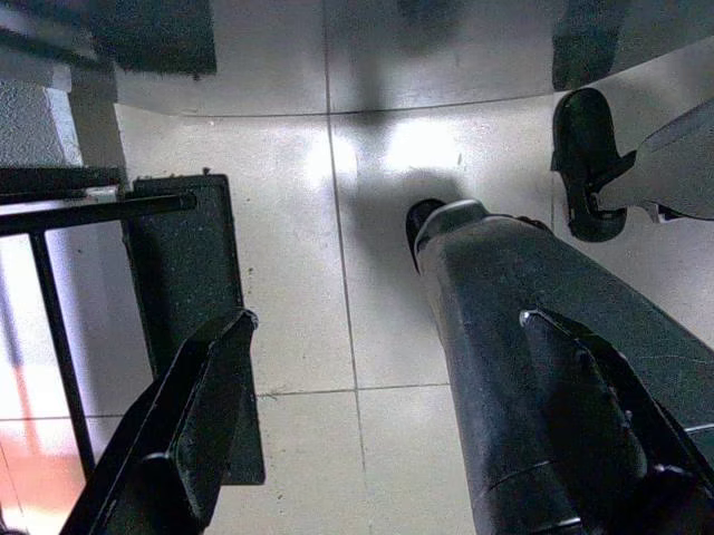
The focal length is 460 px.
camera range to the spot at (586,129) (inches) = 22
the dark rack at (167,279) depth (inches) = 26
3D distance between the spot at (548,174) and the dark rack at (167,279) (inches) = 21
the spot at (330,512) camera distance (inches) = 28
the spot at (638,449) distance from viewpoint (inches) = 3
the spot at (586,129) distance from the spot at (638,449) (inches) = 23
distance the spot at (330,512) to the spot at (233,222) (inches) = 19
